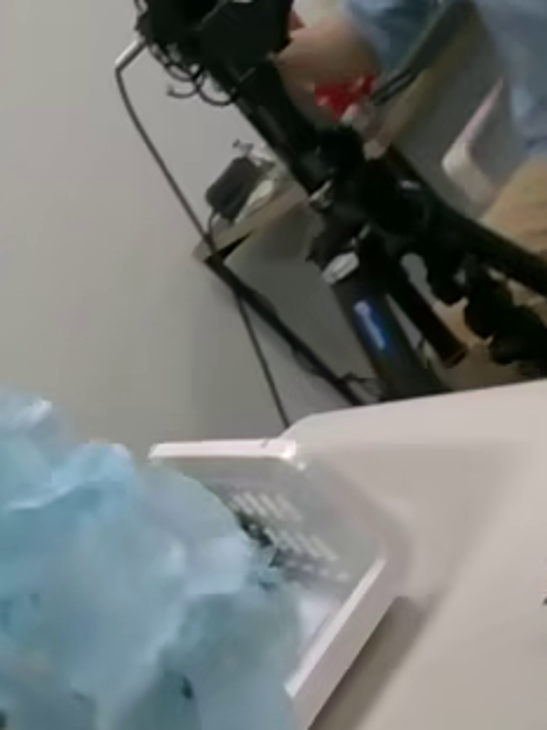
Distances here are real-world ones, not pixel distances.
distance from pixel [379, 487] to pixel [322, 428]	18 centimeters
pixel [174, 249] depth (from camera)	227 centimeters
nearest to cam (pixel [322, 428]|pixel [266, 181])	Pixel [322, 428]
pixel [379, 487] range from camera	70 centimeters
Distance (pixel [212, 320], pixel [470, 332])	125 centimeters
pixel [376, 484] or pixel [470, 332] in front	Pixel [376, 484]
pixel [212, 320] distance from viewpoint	231 centimeters
